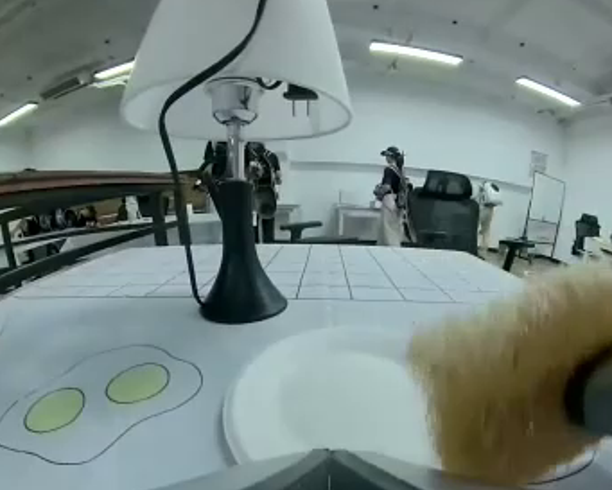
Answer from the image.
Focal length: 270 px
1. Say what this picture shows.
It shows a close view of a tabletop with a lamp, a white dish and a fuzzy tan object, with people and office chairs in the room behind.
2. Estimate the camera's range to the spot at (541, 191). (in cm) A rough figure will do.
~439 centimetres
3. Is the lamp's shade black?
No, the lamp's shade is white.
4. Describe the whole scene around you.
A table with a white surface holds a lamp, a white round dish and a fuzzy tan object, and a drawing that looks like two fried eggs is on the surface. Behind it is a bright room with white walls, ceiling lights, office chairs, a whiteboard and a few people standing.
